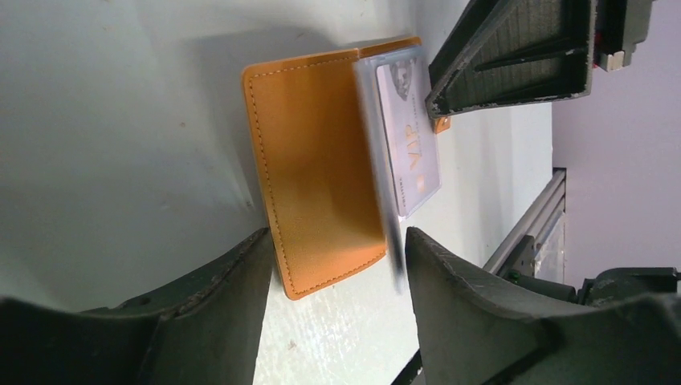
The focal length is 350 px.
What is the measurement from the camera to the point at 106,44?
0.345 feet

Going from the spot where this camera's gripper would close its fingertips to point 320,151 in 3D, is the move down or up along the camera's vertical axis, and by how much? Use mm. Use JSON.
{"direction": "up", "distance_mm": 37}

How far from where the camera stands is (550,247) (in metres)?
0.526

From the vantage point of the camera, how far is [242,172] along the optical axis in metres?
0.143

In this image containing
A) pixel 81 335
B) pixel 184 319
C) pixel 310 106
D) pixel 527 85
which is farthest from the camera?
pixel 527 85

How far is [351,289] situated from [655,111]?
53.4cm

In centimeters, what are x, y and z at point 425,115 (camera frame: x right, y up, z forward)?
(5.0, 4.8, 20.9)

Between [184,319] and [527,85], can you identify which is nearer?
[184,319]

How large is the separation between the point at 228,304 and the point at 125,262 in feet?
0.162

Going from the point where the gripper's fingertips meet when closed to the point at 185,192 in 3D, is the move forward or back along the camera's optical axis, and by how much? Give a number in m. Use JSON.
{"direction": "back", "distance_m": 0.023}

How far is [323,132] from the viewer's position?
0.156 metres

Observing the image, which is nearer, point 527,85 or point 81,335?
point 81,335

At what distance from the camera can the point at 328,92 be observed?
156 mm

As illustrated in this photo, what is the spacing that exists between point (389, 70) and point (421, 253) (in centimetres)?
10.3

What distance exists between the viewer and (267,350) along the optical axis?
0.160 m

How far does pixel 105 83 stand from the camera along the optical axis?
106mm

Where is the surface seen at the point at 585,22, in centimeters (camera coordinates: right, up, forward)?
(11.3, 8.0, 15.9)

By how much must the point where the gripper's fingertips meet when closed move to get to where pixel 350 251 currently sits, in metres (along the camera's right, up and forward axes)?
(0.006, -0.012, 0.025)

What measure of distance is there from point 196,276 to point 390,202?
116mm

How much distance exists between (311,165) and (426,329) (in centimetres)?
8.2

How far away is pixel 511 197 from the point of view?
393 millimetres

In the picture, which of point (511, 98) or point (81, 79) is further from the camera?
point (511, 98)

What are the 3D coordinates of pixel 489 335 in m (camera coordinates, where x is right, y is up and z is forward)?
(0.027, -0.026, 0.063)

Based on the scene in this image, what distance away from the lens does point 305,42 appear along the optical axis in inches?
6.34

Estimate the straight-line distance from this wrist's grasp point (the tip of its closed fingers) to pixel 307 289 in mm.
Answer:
34

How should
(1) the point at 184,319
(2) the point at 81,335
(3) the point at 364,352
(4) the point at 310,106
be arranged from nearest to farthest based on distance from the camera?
1. (2) the point at 81,335
2. (1) the point at 184,319
3. (4) the point at 310,106
4. (3) the point at 364,352

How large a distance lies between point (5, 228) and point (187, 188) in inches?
1.95
